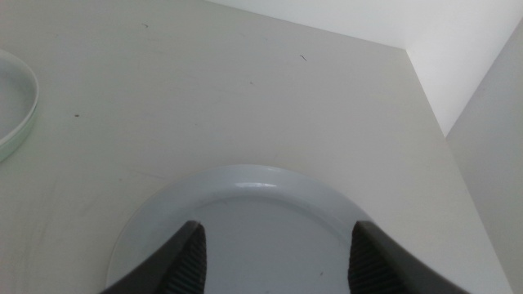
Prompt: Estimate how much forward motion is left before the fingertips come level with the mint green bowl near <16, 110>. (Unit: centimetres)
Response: 21.0 cm

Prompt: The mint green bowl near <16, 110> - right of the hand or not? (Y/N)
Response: N

